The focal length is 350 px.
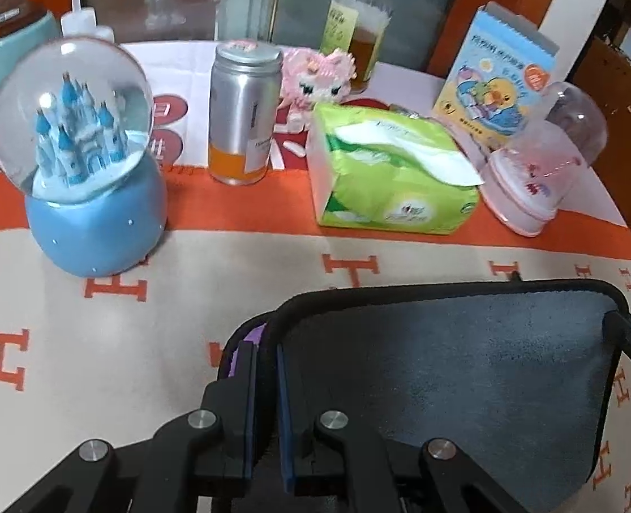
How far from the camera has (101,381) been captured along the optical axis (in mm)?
175

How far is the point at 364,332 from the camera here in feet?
0.469

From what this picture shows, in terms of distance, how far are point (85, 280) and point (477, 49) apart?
504 millimetres

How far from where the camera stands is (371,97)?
1.422ft

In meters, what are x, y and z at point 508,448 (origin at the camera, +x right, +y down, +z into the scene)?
(0.136, 0.125, 0.182)

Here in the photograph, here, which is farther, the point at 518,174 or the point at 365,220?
the point at 518,174

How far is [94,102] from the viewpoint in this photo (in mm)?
145

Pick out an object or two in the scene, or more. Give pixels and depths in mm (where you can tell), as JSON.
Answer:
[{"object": "towel", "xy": [443, 368]}, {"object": "metal can", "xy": [242, 113], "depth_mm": 236}, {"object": "blue snow globe", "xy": [81, 164], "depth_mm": 158}, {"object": "green tissue pack", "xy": [386, 170], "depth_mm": 247}, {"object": "orange-and-cream H-patterned cloth", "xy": [7, 334], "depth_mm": 166}, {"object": "blue box", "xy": [497, 79], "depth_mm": 379}]

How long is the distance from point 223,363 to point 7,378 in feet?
0.502

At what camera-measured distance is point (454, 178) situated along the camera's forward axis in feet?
0.854

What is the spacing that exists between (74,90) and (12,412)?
20.1 centimetres

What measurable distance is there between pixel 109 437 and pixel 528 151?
43.5cm

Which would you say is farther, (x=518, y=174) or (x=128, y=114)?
(x=518, y=174)

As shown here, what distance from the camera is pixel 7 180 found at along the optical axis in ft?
0.750

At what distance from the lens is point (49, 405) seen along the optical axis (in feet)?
0.508

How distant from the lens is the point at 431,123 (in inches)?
12.14

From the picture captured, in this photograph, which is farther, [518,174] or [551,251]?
[551,251]

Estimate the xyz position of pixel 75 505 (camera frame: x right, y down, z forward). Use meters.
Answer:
(-0.042, 0.047, 0.040)
